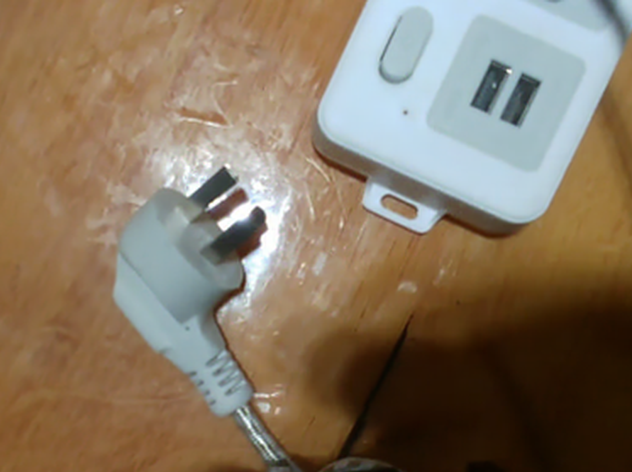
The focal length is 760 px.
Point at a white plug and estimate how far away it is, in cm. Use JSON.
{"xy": [178, 263], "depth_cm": 21.3}
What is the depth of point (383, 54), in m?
0.212
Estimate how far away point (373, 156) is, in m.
0.215
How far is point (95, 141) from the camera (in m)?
0.248
